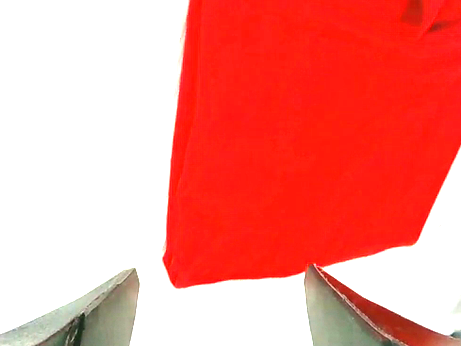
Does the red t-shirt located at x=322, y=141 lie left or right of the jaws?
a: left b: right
b
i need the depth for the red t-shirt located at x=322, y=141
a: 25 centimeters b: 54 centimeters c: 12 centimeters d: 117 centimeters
a
